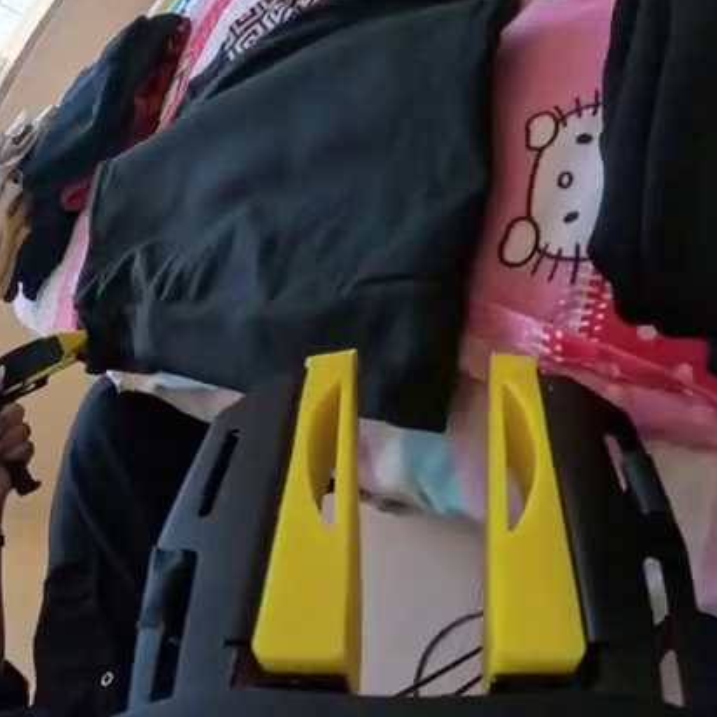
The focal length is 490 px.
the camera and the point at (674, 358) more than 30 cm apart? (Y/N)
N
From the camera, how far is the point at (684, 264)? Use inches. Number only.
3.6
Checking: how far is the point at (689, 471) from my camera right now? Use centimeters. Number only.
13.4
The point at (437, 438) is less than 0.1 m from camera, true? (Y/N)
N
